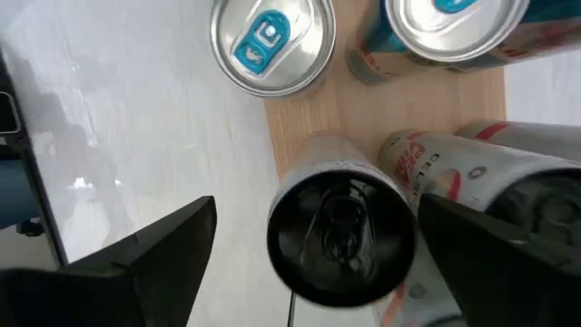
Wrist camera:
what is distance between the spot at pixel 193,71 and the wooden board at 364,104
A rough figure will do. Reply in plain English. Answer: ~17cm
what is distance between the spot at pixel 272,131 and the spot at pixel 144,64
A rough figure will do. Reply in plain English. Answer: ~16cm
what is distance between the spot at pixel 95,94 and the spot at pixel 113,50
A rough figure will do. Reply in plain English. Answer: ~5cm
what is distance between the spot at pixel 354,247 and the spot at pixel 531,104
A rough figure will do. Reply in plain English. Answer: ~27cm
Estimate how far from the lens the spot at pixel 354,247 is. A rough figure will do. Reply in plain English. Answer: Around 11cm.
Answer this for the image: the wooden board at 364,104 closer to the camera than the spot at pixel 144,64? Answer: Yep.
